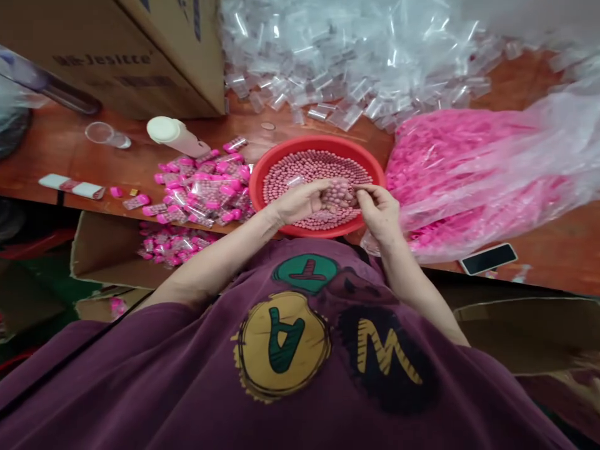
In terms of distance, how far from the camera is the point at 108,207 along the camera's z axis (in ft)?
1.885

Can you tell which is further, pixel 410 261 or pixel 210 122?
pixel 210 122

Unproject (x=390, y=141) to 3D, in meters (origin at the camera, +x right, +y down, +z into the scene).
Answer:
(0.268, -0.327, 0.580)

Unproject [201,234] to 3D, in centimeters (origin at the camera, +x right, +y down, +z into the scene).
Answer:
(-38.7, 4.8, 77.0)

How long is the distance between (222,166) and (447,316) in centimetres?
61.0

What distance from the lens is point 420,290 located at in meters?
0.314

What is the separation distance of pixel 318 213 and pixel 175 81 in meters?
0.480

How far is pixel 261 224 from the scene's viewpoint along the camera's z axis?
318 millimetres

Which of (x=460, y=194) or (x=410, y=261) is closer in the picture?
(x=410, y=261)

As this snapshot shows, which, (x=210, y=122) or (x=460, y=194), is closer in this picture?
(x=460, y=194)

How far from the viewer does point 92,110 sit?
1.692 feet

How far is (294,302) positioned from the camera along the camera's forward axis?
0.186 m

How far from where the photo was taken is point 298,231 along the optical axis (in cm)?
51.8

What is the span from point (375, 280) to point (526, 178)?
1.268 feet

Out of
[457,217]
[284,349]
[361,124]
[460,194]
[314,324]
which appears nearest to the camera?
[284,349]

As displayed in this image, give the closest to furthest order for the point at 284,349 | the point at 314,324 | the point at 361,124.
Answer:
the point at 284,349 < the point at 314,324 < the point at 361,124

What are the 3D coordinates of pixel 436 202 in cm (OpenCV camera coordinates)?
(30.8, -6.7, 45.1)

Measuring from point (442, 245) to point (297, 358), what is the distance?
59.7cm

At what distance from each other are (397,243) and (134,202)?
0.700 m

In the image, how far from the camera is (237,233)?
31.1 centimetres

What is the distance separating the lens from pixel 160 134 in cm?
38.6

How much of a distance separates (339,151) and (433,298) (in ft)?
1.485

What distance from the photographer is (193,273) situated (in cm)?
28.6
